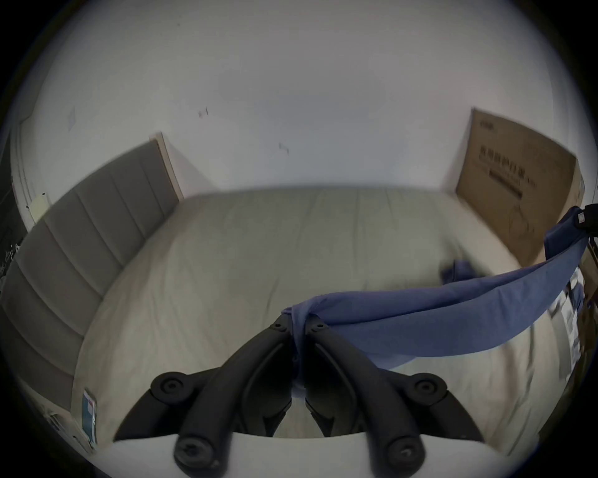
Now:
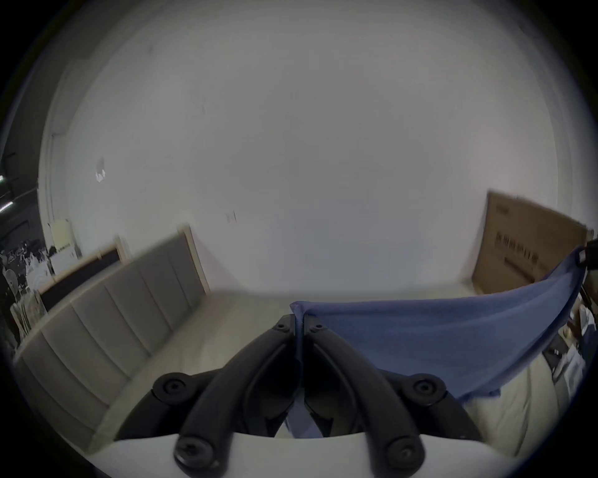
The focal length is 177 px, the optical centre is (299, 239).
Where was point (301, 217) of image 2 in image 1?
[274, 105]
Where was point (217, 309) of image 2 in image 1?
[190, 210]
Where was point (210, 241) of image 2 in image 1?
[182, 145]
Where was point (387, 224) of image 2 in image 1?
[363, 113]
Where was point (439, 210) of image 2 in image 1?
[417, 108]
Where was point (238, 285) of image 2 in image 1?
[212, 188]
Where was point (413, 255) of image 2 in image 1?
[392, 149]
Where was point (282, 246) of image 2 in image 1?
[255, 136]
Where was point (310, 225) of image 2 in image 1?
[283, 112]
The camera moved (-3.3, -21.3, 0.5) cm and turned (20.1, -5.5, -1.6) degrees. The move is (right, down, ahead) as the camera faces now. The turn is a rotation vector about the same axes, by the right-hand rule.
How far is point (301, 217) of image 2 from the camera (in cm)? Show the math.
Match in image 1: (274, 105)
Lens distortion: too large to triangulate
Estimated depth ≈ 70.5 cm
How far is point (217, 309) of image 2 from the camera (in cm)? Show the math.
Match in image 1: (190, 210)
Lens distortion: too large to triangulate
Estimated depth ≈ 71.6 cm
